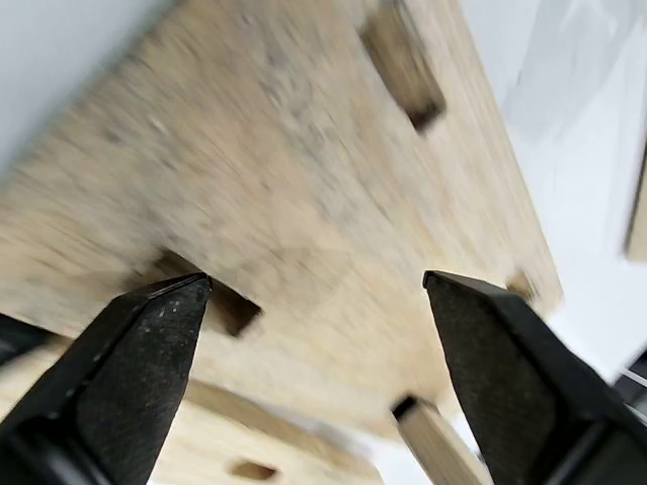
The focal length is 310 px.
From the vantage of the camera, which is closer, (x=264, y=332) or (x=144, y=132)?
(x=144, y=132)

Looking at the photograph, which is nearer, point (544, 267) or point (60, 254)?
point (60, 254)

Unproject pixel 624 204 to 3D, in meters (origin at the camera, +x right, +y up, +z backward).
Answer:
(0.239, 0.030, -0.247)

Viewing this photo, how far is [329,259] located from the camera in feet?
0.375

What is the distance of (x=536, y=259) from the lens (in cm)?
17.9

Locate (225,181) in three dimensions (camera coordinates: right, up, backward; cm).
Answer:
(-2.8, 1.7, -8.8)

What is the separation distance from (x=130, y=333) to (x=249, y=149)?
0.181ft

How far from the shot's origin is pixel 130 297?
2.76 inches

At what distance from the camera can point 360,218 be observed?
4.48 inches

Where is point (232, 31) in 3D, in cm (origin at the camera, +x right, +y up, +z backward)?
(-2.2, 5.0, -7.7)

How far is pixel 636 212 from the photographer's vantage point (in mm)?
257

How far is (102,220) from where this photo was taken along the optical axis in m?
0.079

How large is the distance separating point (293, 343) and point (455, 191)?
93 mm

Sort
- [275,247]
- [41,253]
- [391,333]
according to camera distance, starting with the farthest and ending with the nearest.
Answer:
1. [391,333]
2. [275,247]
3. [41,253]

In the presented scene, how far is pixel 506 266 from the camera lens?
168 millimetres

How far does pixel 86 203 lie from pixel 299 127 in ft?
0.193

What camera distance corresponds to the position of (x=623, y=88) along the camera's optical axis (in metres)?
0.193

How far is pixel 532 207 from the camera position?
6.30 inches

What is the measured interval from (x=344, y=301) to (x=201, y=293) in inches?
2.36

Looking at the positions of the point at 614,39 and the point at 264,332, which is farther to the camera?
the point at 614,39

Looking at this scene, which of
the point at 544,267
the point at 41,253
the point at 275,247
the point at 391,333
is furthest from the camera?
the point at 544,267

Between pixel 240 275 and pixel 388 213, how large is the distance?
0.195ft
